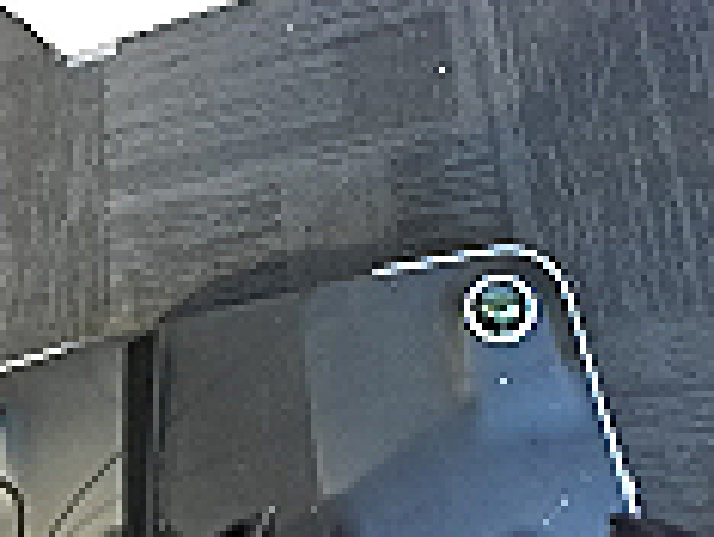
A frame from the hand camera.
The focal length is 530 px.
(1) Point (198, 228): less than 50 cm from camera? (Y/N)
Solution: N
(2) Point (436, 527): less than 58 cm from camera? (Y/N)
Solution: Y
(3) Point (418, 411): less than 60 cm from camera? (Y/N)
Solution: Y
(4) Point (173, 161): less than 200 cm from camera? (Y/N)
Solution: Y
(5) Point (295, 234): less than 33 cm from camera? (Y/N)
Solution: N
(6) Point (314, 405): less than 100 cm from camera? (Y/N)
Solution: Y
